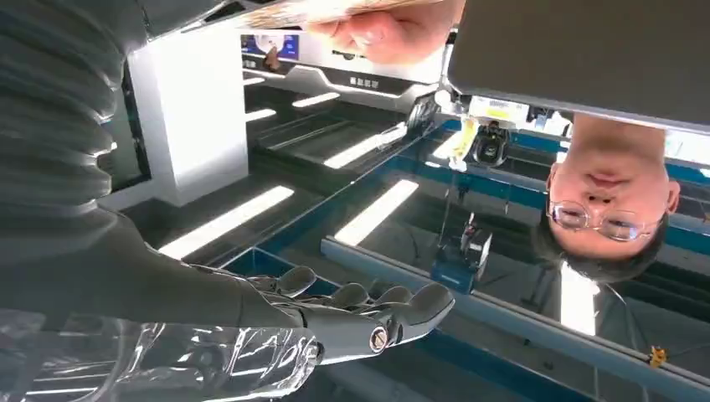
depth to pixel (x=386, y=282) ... 9.2 ft
